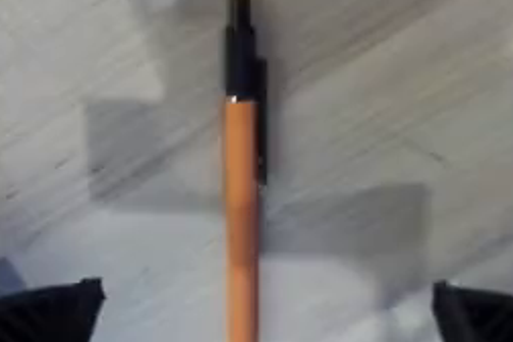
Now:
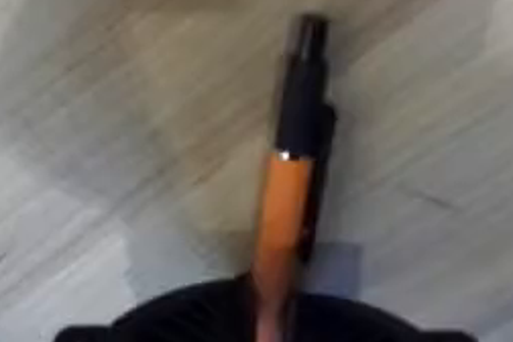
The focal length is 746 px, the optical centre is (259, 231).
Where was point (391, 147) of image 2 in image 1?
[406, 108]
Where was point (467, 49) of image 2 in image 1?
[468, 38]
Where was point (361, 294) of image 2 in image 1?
[372, 225]
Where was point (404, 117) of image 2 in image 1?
[417, 85]
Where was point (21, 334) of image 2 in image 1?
[102, 235]
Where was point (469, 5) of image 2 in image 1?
[471, 5]
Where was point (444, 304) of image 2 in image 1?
[436, 241]
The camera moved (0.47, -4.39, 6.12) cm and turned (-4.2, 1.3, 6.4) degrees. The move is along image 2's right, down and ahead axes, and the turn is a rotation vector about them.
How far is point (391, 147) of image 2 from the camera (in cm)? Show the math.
In image 1: (406, 108)
Lens distortion: small
Corrected for the turn = (406, 108) rotated by (4.2, -1.3, -6.4) degrees = (373, 37)
Shift in y = 37 - 147 = -110 px
Pixels from centre = 37 - 231 = -194 px
Depth = (focal length * move down - pixels from centre * move ahead) / shift = (746 * (-4.39) - (-194) * 6.12) / (-110) = (-3274.94 - (-1187.28)) / (-110) = -2087.66 / (-110) = 19.0 cm
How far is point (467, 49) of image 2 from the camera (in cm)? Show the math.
In image 1: (468, 38)
Lens distortion: small
Corrected for the turn = (468, 38) rotated by (4.2, -1.3, -6.4) degrees = (428, -42)
Shift in y = -42 - 49 = -91 px
Pixels from centre = -42 - 231 = -273 px
Depth = (focal length * move down - pixels from centre * move ahead) / shift = (746 * (-4.39) - (-273) * 6.12) / (-91) = (-3274.94 - (-1670.76)) / (-91) = -1604.18 / (-91) = 17.6 cm
